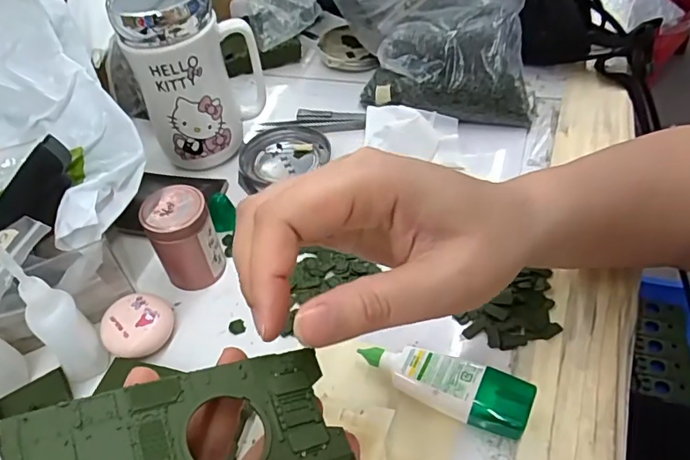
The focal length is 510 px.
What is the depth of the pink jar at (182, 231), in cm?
36.5
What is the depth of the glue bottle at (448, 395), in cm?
29.6
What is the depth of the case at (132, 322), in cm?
35.1
